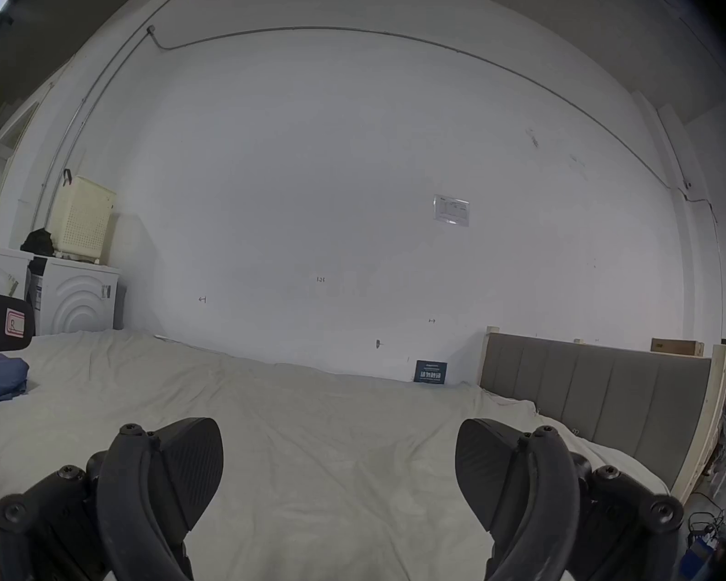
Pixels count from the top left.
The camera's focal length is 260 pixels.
Looking through the camera, the spot at (x=284, y=311) is about 129cm away.
The distance from the camera to the spot at (x=552, y=193) is 152cm.
From the viewpoint of this photo, the spot at (x=524, y=151) is 153cm away.
The spot at (x=315, y=336) lies at a distance from the spot at (x=284, y=311) of about 20cm.
From where the picture was taken, the spot at (x=460, y=389) is about 116cm away.
